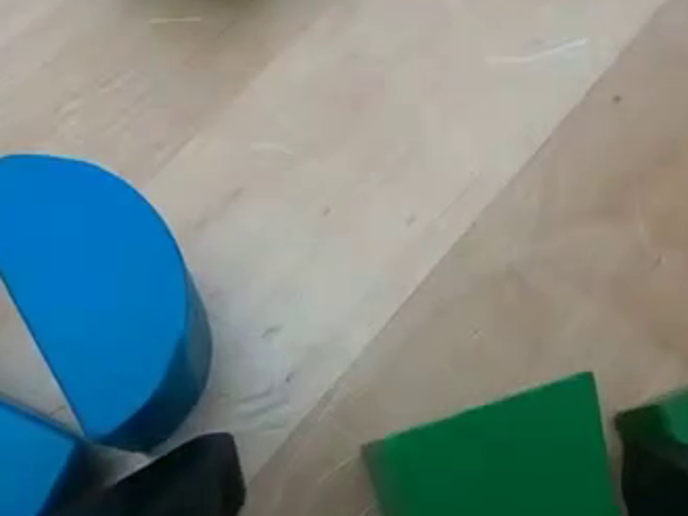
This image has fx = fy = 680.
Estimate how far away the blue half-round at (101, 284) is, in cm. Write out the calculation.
Physical size ≈ 2.0 cm
Endpoints: (27, 325), (175, 245)
Size in pixels = √((175 - 27)² + (325 - 245)²) = 168 px
Depth = focal length · physical size / size in pixels = 680 · 2.0 / 168 = 8.1 cm
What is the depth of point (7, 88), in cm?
11.3
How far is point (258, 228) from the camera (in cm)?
11.4
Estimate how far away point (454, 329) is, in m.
0.115
